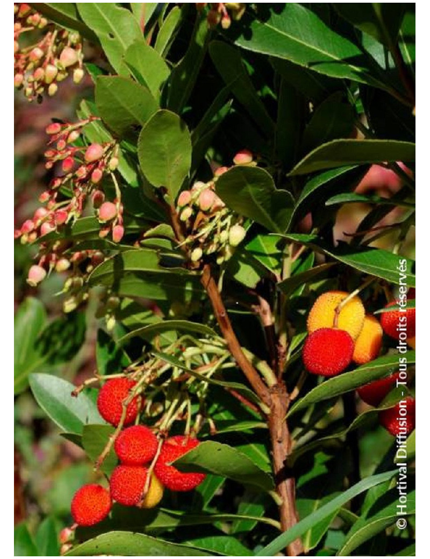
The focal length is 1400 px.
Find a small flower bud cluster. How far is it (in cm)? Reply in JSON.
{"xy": [78, 181], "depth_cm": 52.8}
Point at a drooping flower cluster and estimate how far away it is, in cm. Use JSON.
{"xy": [211, 218], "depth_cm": 52.8}
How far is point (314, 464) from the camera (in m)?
0.613
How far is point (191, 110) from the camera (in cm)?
56.6
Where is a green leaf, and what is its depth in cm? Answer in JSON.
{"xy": [307, 44], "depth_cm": 51.6}
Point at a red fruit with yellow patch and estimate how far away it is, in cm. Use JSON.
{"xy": [172, 472], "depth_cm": 53.8}
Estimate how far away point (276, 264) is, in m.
0.548
